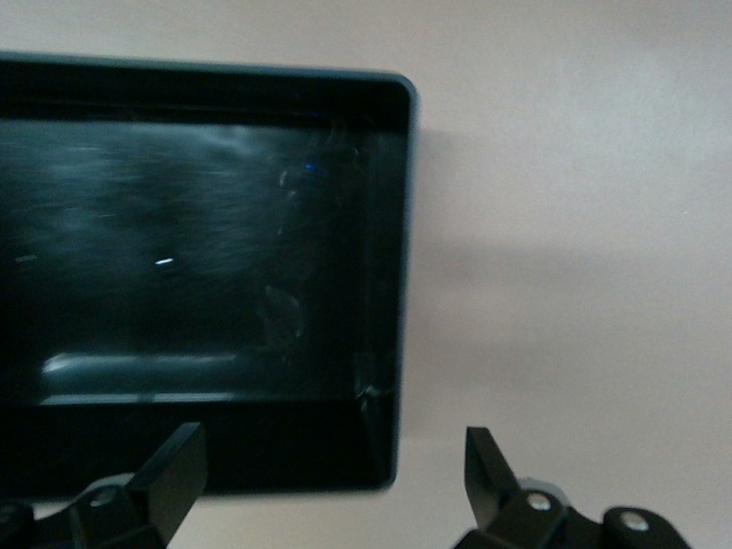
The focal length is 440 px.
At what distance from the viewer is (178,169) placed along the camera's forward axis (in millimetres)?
304

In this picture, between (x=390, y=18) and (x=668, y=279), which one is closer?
(x=390, y=18)

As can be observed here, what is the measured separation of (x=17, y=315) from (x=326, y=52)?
28.9 centimetres

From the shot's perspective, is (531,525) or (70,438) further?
(70,438)

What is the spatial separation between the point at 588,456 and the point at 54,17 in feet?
1.741

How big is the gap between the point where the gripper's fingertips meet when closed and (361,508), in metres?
0.270

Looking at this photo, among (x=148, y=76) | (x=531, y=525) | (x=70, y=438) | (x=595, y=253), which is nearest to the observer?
(x=531, y=525)

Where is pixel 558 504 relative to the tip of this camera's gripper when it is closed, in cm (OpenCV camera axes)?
(5.6, -0.6, -6.0)

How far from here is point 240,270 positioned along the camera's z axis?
0.326 m

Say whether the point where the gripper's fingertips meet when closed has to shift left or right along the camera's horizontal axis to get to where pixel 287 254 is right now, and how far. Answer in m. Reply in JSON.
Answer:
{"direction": "left", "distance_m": 0.049}

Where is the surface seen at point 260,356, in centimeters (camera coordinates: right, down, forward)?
(-8.5, 6.2, 34.4)

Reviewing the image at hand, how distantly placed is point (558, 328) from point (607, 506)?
0.196m

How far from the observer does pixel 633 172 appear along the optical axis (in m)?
0.338

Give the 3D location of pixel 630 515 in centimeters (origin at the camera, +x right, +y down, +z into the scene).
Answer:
(5.8, 5.3, 9.7)

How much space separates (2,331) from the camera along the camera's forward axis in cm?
31.9

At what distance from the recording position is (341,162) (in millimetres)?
314

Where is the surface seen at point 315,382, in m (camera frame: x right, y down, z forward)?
(-0.043, 0.085, 0.354)

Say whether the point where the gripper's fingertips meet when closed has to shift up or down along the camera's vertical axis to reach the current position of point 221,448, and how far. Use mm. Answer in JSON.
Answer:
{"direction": "down", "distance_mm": 61}

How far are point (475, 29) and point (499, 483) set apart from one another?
29.4 cm

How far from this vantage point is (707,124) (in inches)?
13.18

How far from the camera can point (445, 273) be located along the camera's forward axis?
0.344 metres

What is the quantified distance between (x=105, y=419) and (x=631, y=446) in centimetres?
44.7

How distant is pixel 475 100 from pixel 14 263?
1.133 feet

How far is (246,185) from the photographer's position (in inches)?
12.26

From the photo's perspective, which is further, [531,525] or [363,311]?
[363,311]

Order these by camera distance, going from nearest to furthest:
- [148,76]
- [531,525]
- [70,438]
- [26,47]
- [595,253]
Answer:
[531,525] < [148,76] < [26,47] < [70,438] < [595,253]

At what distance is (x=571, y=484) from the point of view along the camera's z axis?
1.335ft
